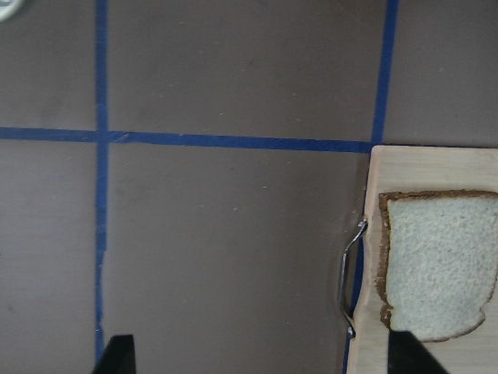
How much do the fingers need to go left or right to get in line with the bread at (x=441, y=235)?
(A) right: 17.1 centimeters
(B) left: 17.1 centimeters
(A)
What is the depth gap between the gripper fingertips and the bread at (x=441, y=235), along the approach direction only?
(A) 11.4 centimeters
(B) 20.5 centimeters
(B)
